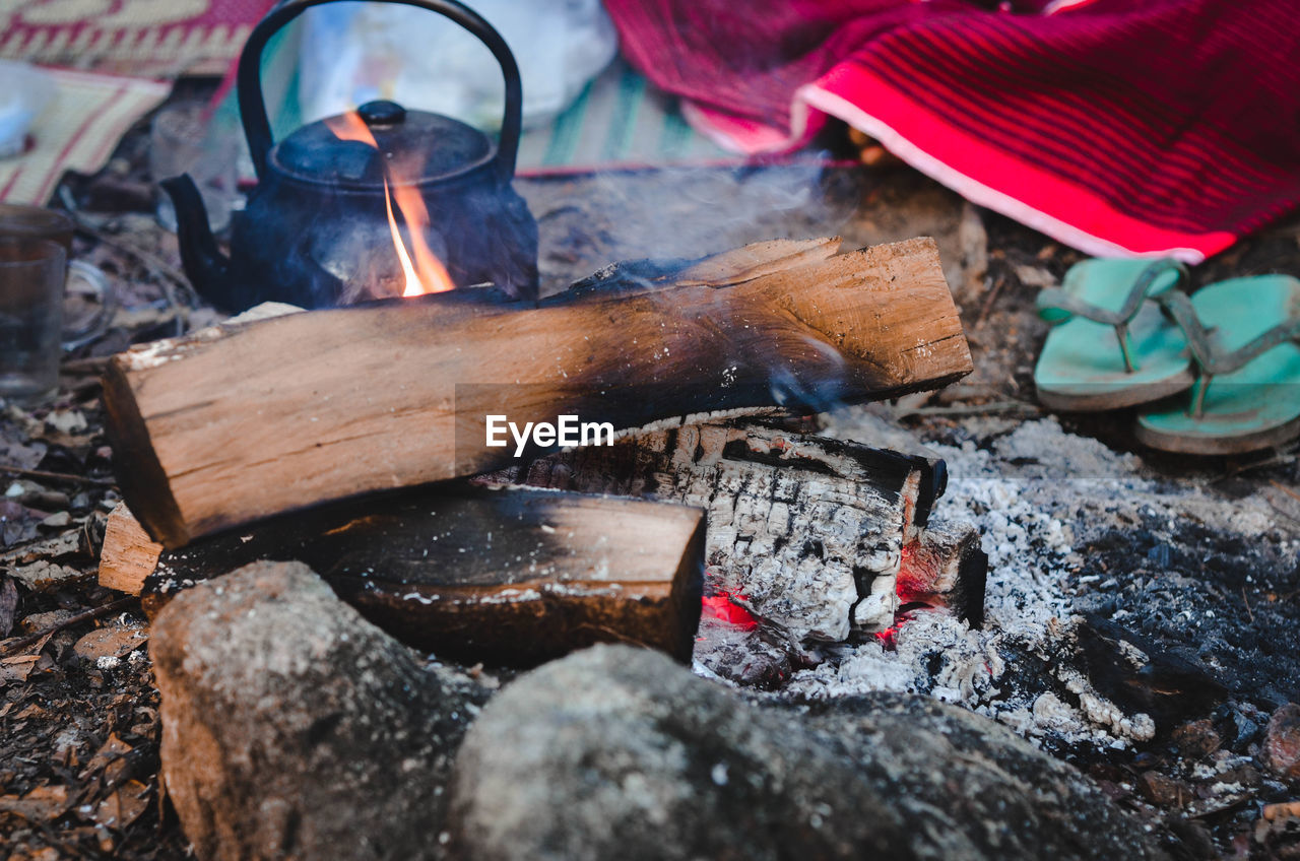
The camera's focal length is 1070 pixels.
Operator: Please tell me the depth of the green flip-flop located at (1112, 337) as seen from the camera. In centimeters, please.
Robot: 81.5 cm.
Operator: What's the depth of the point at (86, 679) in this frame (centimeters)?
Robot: 52.2 cm.
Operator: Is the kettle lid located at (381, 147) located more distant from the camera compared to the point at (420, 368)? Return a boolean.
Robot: True
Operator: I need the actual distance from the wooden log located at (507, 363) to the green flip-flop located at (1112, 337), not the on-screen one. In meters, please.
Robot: 0.524 m.
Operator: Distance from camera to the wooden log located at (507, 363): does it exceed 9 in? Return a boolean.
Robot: True
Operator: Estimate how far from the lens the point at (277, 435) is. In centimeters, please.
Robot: 47.2 cm.
